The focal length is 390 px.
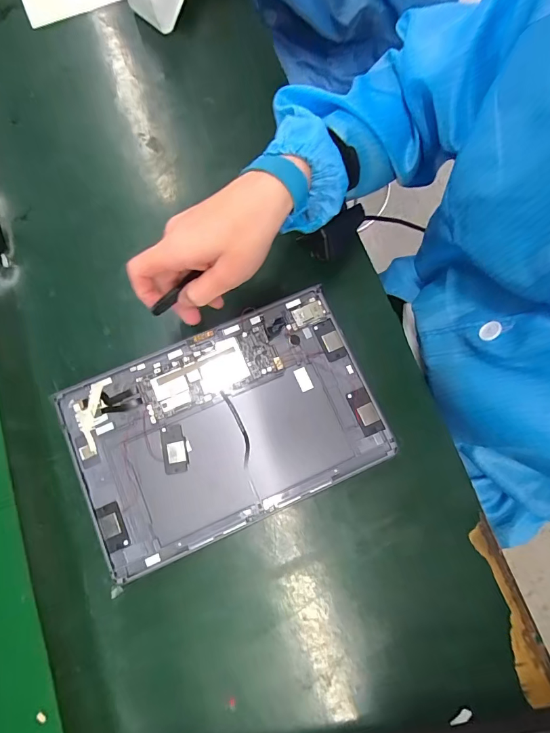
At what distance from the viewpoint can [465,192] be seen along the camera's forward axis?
0.31 meters

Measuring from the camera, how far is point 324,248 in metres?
0.37

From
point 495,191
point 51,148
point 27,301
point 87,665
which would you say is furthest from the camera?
point 51,148

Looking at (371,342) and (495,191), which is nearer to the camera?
(495,191)

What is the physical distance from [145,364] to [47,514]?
0.531 feet

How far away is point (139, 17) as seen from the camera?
45.4cm

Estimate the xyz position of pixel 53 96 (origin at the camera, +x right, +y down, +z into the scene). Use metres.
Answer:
(-0.257, -0.313, 0.448)

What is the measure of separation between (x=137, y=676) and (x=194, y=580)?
87 millimetres

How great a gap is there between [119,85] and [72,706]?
62.1 cm

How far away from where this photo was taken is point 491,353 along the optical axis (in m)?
0.35

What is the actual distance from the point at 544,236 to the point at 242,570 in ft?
1.16

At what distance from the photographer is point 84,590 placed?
0.33 m

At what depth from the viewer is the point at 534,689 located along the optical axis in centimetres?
31.5

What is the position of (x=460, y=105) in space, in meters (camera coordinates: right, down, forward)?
(0.140, -0.197, 0.292)

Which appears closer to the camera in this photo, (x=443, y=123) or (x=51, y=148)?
(x=443, y=123)

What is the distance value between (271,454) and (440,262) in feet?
0.94

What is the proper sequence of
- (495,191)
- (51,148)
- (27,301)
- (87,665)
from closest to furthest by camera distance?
(495,191) < (87,665) < (27,301) < (51,148)

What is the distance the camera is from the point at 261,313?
1.166 ft

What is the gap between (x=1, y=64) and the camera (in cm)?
45.5

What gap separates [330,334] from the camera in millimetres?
353

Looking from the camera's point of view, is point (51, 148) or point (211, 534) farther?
point (51, 148)

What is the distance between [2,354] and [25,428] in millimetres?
78

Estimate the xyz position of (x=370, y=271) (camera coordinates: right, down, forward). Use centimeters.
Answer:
(9.5, -9.5, 38.6)
